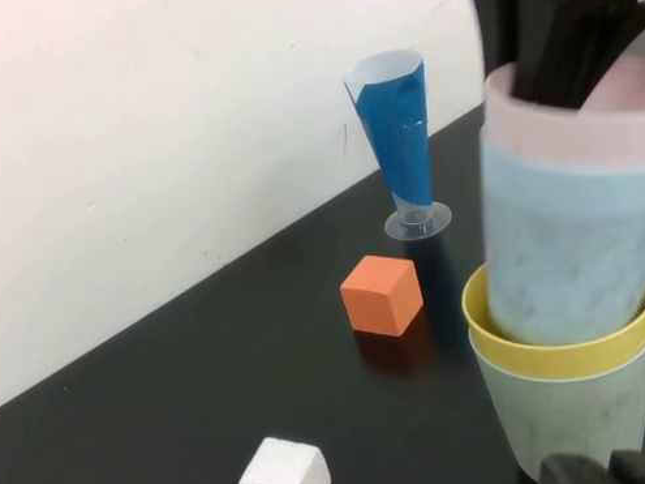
Question: width of the orange cube, in millimeters?
Answer: ~54 millimeters

Question: Judging from the image, how far is the dark-blue cone cup at pixel (x=399, y=124) from the orange cube at pixel (x=383, y=294), in millimeters?
Answer: ~129 millimeters

